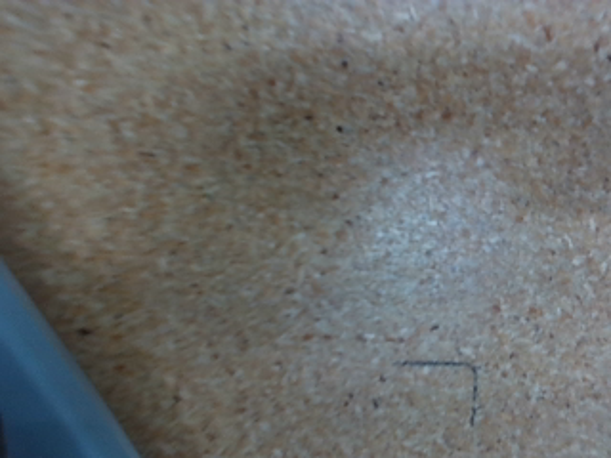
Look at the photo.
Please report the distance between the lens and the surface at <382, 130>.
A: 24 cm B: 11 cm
B
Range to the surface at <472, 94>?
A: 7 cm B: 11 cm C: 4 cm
B
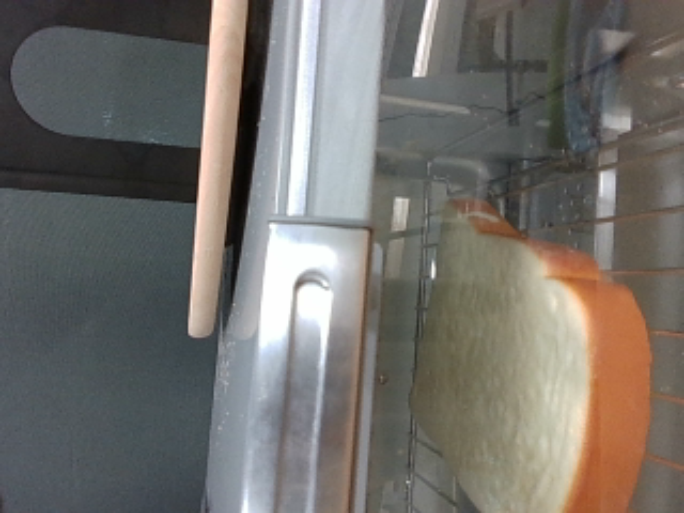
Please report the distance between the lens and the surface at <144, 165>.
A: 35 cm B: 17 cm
A
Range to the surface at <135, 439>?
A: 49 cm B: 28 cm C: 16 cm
A
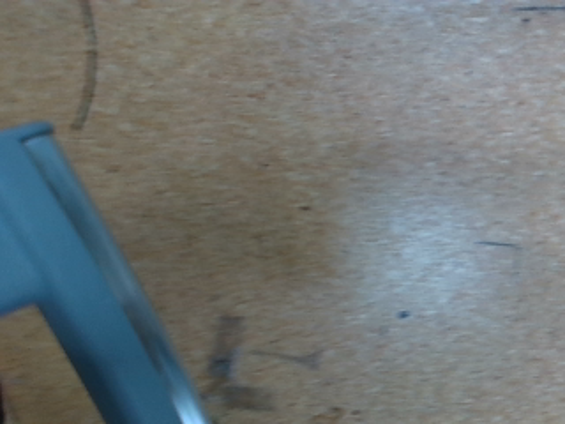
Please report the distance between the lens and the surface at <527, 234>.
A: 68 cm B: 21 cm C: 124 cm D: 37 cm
B
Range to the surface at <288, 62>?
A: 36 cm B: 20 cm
B
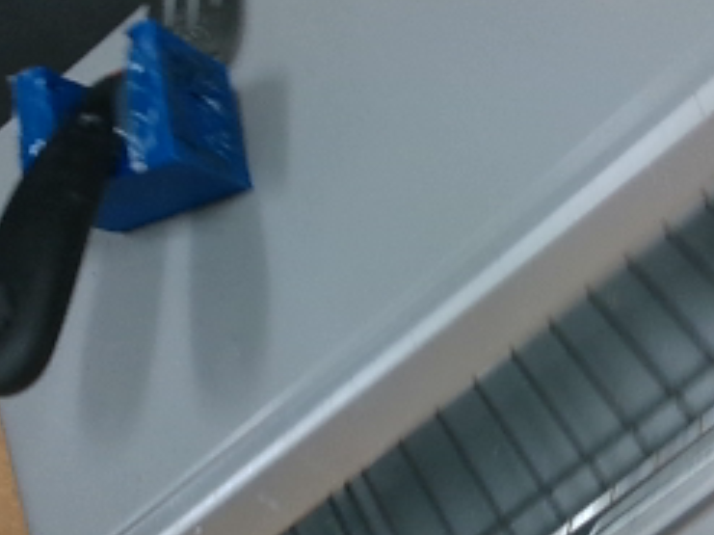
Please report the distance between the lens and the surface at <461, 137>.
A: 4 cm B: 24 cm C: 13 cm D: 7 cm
B
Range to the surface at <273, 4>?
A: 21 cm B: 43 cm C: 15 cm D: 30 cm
D
